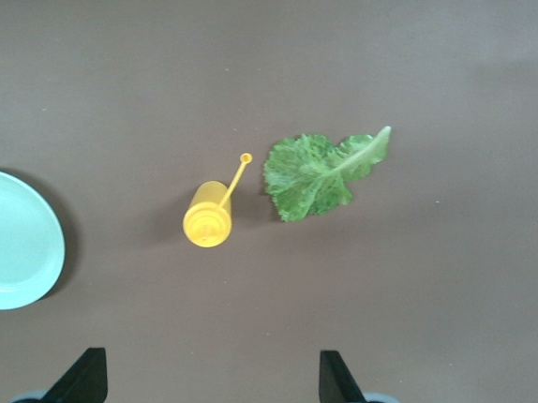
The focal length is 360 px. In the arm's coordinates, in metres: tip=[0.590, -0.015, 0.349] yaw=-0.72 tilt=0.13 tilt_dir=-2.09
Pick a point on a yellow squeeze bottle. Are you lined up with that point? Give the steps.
Yellow squeeze bottle: pixel (207, 217)
Going straight down, the gripper lands at: (221, 237)
Offset right in the image ≈ -0.014 m
Offset up in the image ≈ 0.020 m
Image right, in the arm's axes = (cos(yaw), sin(yaw)) = (cos(-0.72), sin(-0.72)) = (0.752, -0.659)
Image up, in the arm's axes = (-sin(yaw), cos(yaw)) = (0.659, 0.752)
Move = offset right × image right + offset up × image up = -0.014 × (0.752, -0.659) + 0.020 × (0.659, 0.752) = (0.003, 0.024) m
New position = tip + move = (0.590, -0.015) + (0.003, 0.024) = (0.593, 0.009) m
Length of the move = √(0.003² + 0.024²) = 0.024 m
Lined up (within 0.02 m)? 0.024 ≥ 0.02, so no
